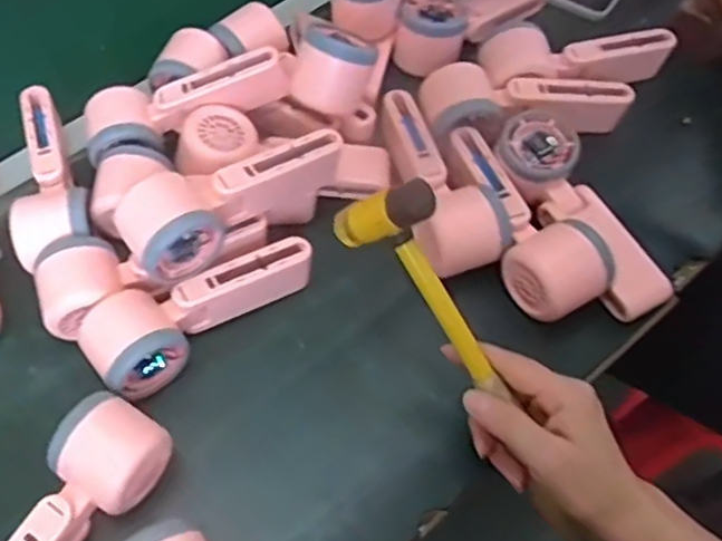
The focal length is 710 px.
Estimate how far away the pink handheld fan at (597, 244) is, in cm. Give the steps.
Edge pixels: (549, 190), (651, 310)
Real span ≈ 11.2 cm
Span in pixels = √((651 − 549)² + (310 − 190)²) = 157 px
Depth = focal length × real span / span in pixels = 710 × 11.2 / 157 = 50.6 cm
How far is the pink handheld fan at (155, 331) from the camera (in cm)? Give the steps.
Edge pixels: (102, 382), (304, 239)
Real span ≈ 17.6 cm
Span in pixels = √((304 − 102)² + (382 − 239)²) = 247 px
Depth = focal length × real span / span in pixels = 710 × 17.6 / 247 = 50.6 cm
